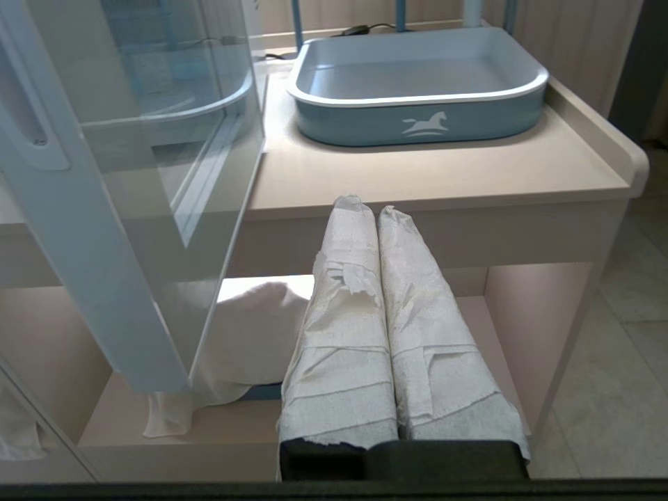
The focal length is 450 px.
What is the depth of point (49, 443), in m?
0.827
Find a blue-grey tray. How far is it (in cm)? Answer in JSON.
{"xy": [422, 112], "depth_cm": 54.5}
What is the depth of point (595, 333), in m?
1.412
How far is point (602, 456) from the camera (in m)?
1.154
